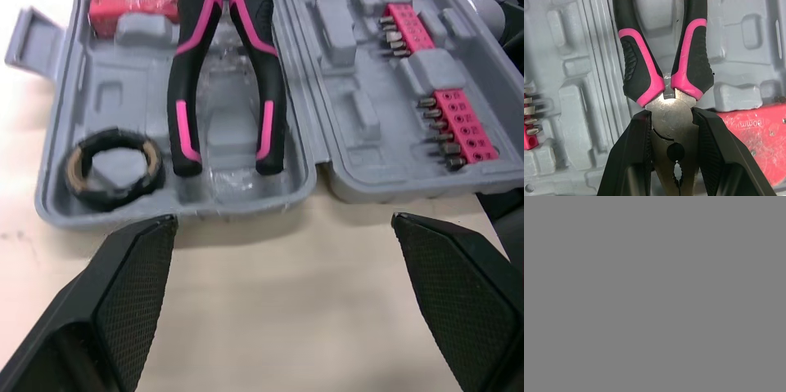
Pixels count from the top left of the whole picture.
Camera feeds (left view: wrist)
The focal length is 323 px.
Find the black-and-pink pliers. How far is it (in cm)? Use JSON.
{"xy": [187, 88], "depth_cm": 13.8}
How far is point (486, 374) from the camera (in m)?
0.062
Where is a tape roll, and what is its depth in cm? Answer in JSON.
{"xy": [112, 166], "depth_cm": 15.3}
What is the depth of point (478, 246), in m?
0.071
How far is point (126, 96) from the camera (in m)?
0.173
